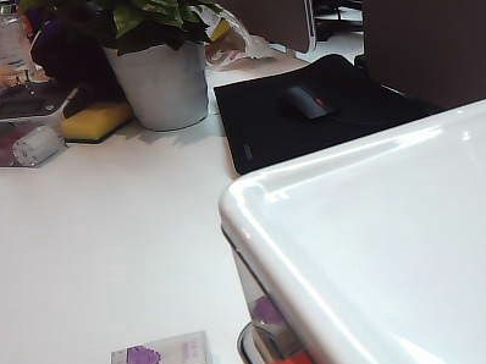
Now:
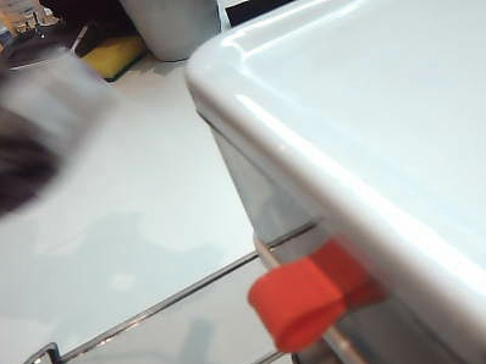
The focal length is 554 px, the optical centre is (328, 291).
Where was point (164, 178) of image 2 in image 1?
[141, 243]
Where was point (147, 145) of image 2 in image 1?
[126, 209]
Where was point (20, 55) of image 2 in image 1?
[7, 108]
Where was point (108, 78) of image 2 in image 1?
[93, 140]
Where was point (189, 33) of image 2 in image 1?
[178, 108]
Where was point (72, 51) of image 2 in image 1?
[60, 111]
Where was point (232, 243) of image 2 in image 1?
[204, 313]
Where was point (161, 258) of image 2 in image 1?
[132, 321]
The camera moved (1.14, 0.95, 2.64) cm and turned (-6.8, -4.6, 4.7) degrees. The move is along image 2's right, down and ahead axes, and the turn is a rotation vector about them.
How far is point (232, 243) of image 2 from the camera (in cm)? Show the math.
In image 1: (204, 313)
Lens distortion: small
With the camera's turn undone = (204, 313) rotated by (6.8, 4.6, -4.7) degrees = (249, 256)
Parallax in x = 249 − 232 = 17 px
Pixels from centre = 249 − 328 = -79 px
Depth = (focal length × move right − pixels from centre × move ahead) ÷ parallax = (554 × 1.14 − (-79) × 2.64) ÷ 17 = (631.56 − (-208.56)) ÷ 17 = 840.12 ÷ 17 = 49.4 cm
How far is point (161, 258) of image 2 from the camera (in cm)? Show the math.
In image 1: (132, 321)
Lens distortion: small
With the camera's turn undone = (132, 321) rotated by (6.8, 4.6, -4.7) degrees = (181, 269)
Parallax in x = 181 − 161 = 20 px
Pixels from centre = 181 − 328 = -147 px
Depth = (focal length × move right − pixels from centre × move ahead) ÷ parallax = (554 × 1.14 − (-147) × 2.64) ÷ 20 = (631.56 − (-388.08)) ÷ 20 = 1019.64 ÷ 20 = 51.0 cm
